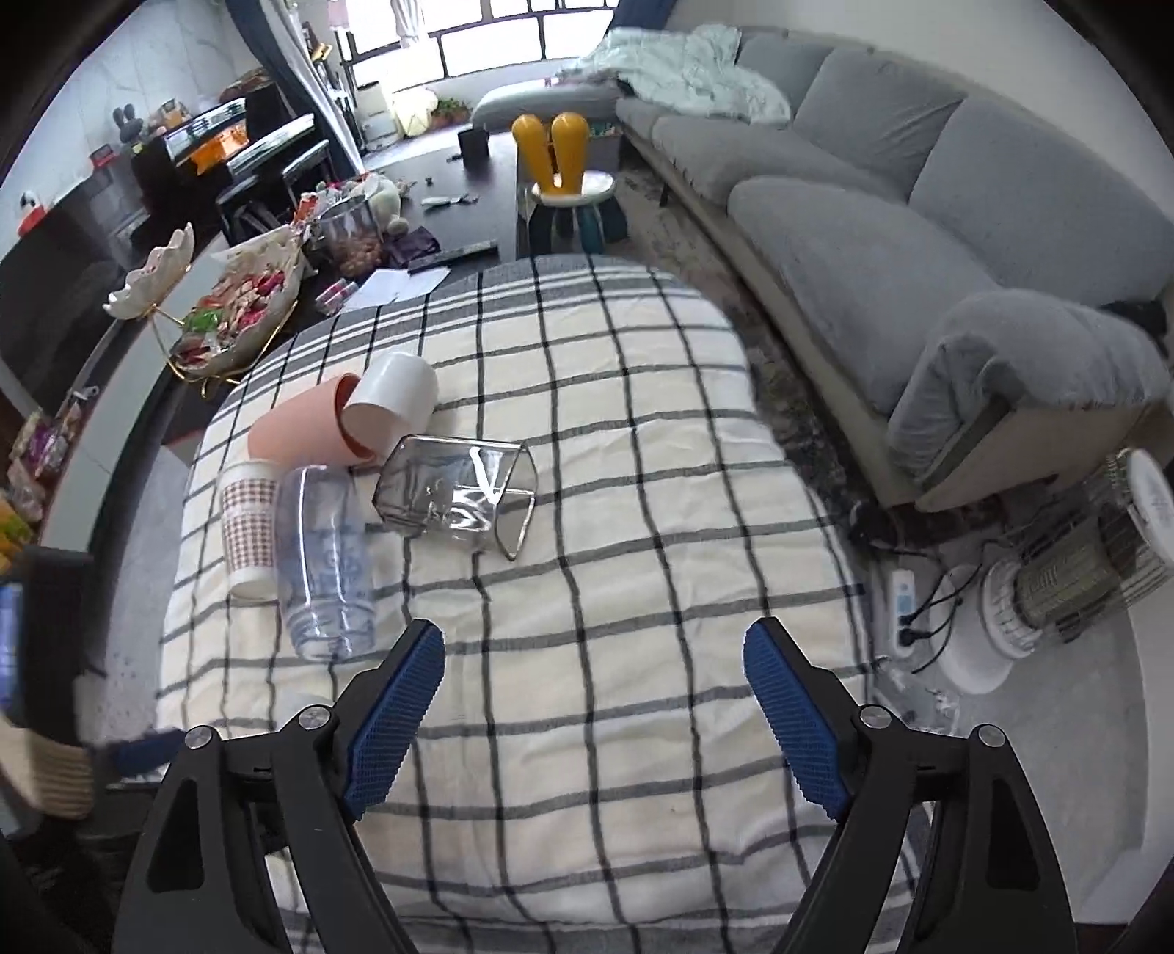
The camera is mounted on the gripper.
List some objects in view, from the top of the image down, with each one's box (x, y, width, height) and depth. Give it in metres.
1. yellow and white stool: [512, 113, 115, 143], 1.104 m
2. clear glass cup: [318, 196, 65, 83], 0.612 m
3. candy bowl: [171, 232, 133, 148], 0.511 m
4. white cup: [340, 351, 99, 110], 0.300 m
5. pink cup: [248, 374, 126, 96], 0.291 m
6. clear glass cup: [373, 434, 164, 127], 0.261 m
7. checkered paper cup: [219, 460, 63, 140], 0.266 m
8. clear plastic bottle: [274, 465, 101, 197], 0.233 m
9. white power strip: [889, 567, 28, 91], 0.697 m
10. white cup: [274, 690, 59, 39], 0.245 m

